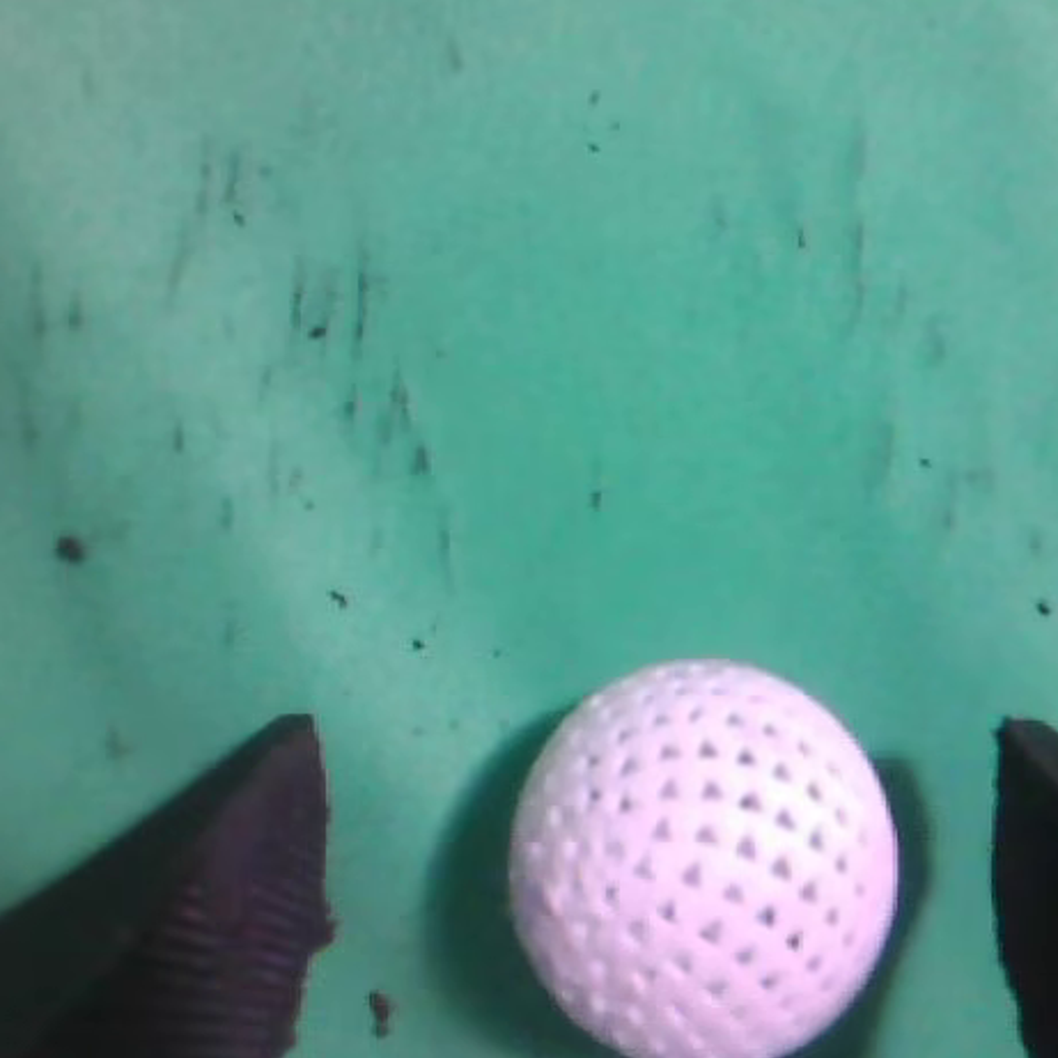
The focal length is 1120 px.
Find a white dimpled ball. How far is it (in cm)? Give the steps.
Pixel: (705, 868)
Edge pixels: (512, 861), (898, 861)
Span in the image = 898 - 512 = 386 px
Physical span ≈ 3.8 cm
Depth = focal length · physical span / span in the image = 1120 · 3.8 / 386 = 11.0 cm
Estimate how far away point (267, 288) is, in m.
0.14
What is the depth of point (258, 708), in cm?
13.4
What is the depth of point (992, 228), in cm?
13.8
